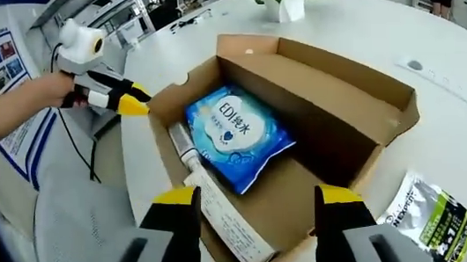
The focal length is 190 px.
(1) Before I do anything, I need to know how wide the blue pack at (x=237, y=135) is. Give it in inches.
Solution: 4.3 in
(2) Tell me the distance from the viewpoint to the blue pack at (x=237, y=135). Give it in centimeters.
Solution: 24.5 cm
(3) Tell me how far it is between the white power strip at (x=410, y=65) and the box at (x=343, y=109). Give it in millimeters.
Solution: 288 mm
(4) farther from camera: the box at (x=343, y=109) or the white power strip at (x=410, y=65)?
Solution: the white power strip
